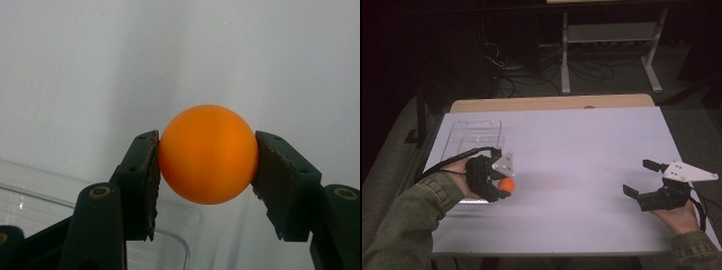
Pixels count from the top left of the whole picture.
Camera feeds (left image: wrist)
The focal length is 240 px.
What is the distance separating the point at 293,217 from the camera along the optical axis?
0.063 meters

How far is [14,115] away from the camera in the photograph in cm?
25.6

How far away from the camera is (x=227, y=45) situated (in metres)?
0.214

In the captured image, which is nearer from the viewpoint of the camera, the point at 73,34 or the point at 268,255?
the point at 268,255

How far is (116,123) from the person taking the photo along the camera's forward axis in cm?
23.2

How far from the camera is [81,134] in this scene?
239 millimetres

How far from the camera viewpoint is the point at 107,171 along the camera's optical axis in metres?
0.232

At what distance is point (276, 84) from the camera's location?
0.205m

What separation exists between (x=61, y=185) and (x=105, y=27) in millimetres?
160

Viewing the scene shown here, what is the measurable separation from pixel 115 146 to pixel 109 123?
0.92 inches

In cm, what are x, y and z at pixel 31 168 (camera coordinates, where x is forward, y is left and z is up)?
(24.8, 15.1, -3.4)

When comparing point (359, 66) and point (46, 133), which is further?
point (46, 133)

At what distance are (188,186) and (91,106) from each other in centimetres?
19.1

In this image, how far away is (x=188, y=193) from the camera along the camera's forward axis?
0.076 metres

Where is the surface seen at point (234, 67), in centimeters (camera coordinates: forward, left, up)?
(21.2, -4.8, 5.9)

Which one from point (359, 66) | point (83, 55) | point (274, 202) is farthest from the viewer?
point (83, 55)
